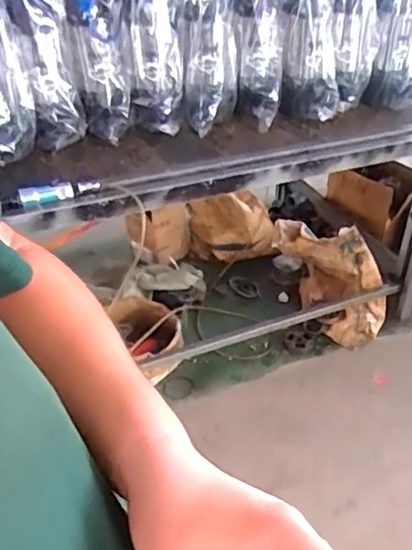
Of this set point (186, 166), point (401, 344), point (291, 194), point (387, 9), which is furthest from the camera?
point (291, 194)

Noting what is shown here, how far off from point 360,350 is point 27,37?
142.7 cm

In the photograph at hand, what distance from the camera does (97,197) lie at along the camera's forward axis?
1.500 metres

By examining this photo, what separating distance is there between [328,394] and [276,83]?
105.0cm

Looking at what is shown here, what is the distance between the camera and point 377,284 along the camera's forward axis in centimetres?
211.8

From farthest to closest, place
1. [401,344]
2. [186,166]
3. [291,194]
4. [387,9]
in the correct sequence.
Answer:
[291,194]
[401,344]
[387,9]
[186,166]

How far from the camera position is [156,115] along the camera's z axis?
5.703 ft

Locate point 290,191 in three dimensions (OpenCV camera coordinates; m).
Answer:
(0.406, -0.370, 2.705)

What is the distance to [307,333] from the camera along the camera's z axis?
2.156m

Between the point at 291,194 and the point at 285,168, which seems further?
the point at 291,194

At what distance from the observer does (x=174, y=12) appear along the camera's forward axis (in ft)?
5.517

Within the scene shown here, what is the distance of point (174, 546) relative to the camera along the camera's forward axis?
0.850 ft

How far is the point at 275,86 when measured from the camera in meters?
1.792

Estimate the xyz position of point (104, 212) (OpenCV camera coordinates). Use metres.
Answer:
(-0.243, -0.143, 1.510)

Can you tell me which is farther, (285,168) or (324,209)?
(324,209)

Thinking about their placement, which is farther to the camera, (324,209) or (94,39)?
(324,209)

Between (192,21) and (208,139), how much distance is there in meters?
0.297

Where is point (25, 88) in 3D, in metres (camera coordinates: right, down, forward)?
(-0.432, -0.439, 1.590)

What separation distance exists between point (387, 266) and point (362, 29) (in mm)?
928

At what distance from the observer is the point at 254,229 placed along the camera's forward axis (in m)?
2.502

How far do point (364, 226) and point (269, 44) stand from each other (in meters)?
1.102

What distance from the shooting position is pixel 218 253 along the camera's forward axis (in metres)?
2.568

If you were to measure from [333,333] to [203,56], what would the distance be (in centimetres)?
102.0
